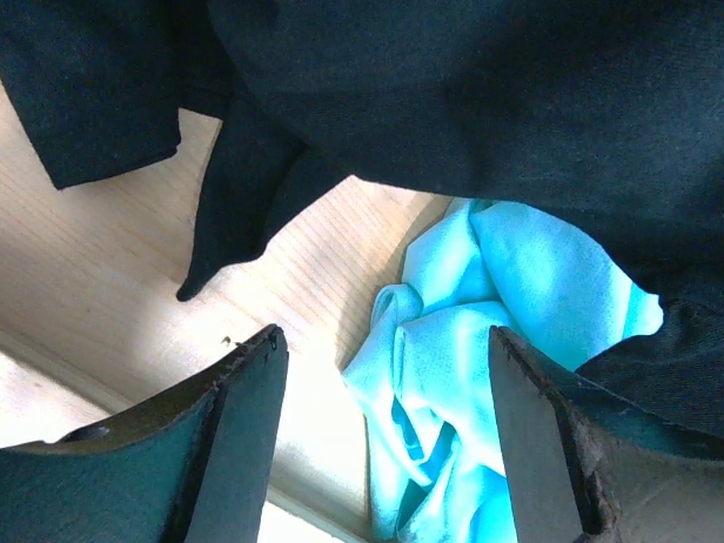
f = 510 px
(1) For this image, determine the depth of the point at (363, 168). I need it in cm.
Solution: ~15.5 cm
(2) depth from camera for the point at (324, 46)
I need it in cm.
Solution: ~10.1 cm
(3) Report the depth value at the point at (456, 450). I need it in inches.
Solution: ~8.5 in
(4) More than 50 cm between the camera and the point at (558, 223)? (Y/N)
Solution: N
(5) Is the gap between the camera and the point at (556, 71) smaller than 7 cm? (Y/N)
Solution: N
